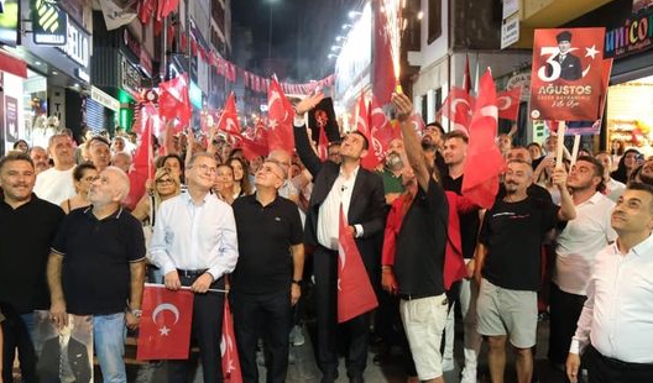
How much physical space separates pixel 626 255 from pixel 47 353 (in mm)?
3758

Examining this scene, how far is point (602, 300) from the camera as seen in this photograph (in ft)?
11.1

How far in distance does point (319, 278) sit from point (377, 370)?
1.30 meters

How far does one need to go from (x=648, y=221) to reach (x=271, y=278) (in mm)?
2849

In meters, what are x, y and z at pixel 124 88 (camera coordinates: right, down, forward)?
(-8.61, -4.40, 24.47)

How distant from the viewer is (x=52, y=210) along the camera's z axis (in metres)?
4.21

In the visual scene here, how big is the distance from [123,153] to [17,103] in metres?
7.22

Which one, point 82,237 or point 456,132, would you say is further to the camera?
point 456,132

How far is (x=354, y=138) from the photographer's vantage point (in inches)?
206

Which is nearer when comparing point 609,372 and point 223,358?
point 609,372

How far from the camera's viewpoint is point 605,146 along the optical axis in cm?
1294

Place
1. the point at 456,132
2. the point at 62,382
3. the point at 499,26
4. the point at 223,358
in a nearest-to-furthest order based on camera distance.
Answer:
1. the point at 62,382
2. the point at 223,358
3. the point at 456,132
4. the point at 499,26

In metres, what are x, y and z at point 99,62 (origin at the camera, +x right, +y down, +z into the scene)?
(-8.77, -5.00, 22.21)

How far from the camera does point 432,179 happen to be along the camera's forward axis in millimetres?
4171

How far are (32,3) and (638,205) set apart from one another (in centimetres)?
1404

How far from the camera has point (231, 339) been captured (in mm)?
4723

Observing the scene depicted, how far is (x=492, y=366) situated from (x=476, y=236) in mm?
1250

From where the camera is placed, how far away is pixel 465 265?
5.07m

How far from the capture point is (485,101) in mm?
4968

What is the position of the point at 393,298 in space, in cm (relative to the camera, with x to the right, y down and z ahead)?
(70, 111, 596)

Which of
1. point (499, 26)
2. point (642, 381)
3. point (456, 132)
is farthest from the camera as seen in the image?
point (499, 26)

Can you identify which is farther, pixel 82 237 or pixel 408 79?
pixel 408 79

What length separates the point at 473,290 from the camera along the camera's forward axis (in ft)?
18.4
